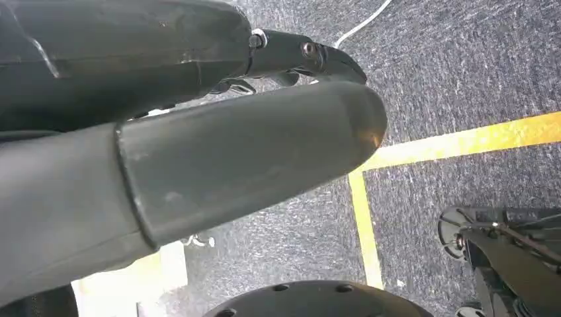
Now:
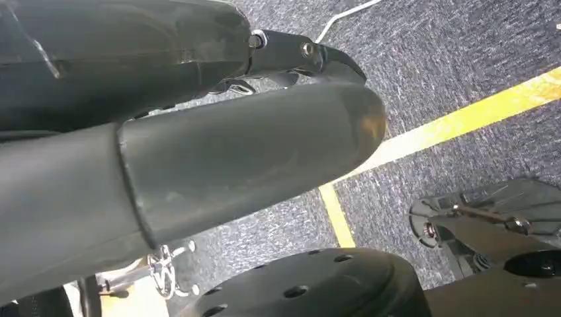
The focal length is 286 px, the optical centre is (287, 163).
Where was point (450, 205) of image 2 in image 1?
[488, 220]
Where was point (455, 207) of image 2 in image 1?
[494, 224]
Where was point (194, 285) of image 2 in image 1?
[211, 238]
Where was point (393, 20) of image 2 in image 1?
out of view
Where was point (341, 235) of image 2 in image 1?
[362, 224]
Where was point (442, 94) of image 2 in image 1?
[509, 96]
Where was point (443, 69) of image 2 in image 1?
[519, 67]
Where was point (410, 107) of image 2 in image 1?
[466, 106]
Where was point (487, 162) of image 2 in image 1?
[544, 182]
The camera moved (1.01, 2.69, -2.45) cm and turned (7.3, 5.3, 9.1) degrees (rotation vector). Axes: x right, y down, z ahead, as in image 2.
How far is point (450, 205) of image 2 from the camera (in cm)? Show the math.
Same point in image 1: (488, 220)
Lens distortion: small
With the camera's turn undone = (488, 220) rotated by (-7.3, -5.3, -9.1) degrees = (464, 224)
Parallax in y = 224 - 205 = 19 px
Pixels from centre = 224 - 163 = 61 px
Depth = (focal length · move down - pixels from centre · move ahead) / parallax = (286 · 2.69 - 61 · (-2.45)) / 19 = (769.34 - (-149.45)) / 19 = 918.79 / 19 = 48.4 cm
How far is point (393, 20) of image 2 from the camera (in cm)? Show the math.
Same point in image 1: out of view, so can't triangulate
Depth by eye ≈ 51.9 cm
